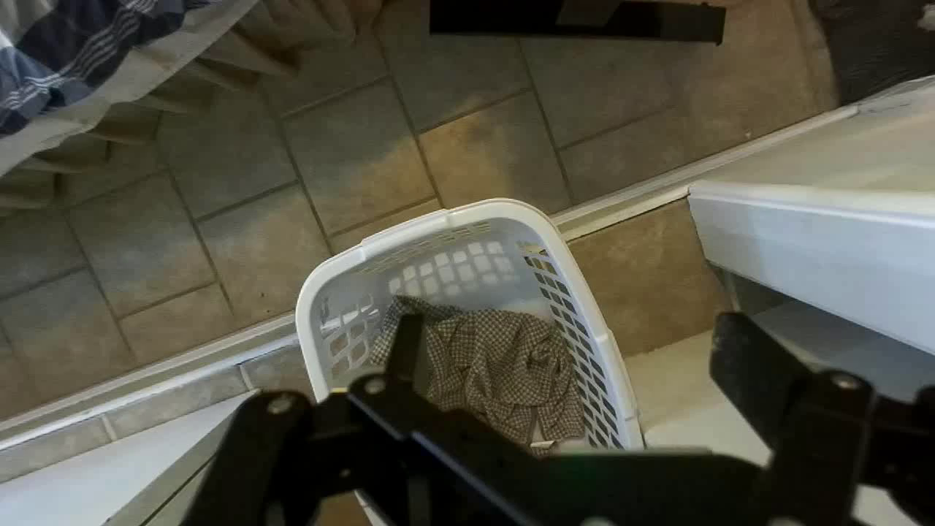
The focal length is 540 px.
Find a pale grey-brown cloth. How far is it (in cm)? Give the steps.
Position in the image: (501, 375)
Edge pixels: (383, 319), (578, 401)
Size in pixels = sqrt((578 - 383)^2 + (401 - 319)^2) = 212 px
True size: about 37.8 cm
Depth = focal length * true size / size in pixels = 540 * 37.8 / 212 = 96.3 cm
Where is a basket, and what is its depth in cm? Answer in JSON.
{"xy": [478, 256], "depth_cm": 90.5}
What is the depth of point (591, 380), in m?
0.860
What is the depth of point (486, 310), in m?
0.921
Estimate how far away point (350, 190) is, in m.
1.071
